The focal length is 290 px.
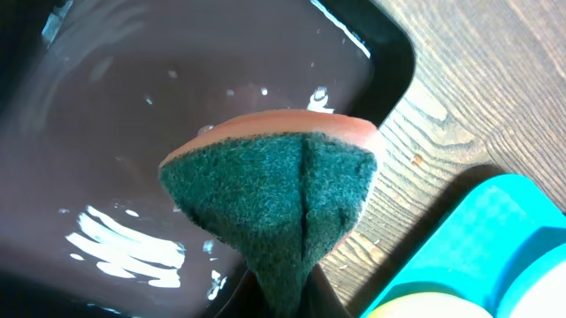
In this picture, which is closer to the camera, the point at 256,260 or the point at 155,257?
the point at 256,260

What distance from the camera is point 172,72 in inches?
6.91

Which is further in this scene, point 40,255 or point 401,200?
point 401,200

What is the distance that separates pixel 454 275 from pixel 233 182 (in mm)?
292

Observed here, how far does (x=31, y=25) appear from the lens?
151 mm

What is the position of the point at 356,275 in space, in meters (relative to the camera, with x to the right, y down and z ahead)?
(0.064, 0.102, 0.253)

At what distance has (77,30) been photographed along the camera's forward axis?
0.523 feet

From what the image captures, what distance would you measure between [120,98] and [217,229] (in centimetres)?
14.4

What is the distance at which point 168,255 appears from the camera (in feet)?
0.680

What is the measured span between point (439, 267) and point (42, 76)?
0.335m

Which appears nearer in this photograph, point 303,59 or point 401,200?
point 303,59

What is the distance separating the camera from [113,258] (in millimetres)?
199

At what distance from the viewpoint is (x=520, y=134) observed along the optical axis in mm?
249

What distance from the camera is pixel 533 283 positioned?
27.3 centimetres

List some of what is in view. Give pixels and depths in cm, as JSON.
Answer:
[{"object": "green-and-orange sponge", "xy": [283, 185], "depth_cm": 6.4}, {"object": "teal tray", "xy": [460, 247], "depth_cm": 26.5}, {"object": "dark maroon tray", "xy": [133, 115], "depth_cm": 17.8}]

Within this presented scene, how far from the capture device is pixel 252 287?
0.066 meters

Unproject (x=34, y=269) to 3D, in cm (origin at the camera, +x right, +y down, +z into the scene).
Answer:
(-16.6, 7.3, 19.0)

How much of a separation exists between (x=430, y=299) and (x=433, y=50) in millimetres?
223
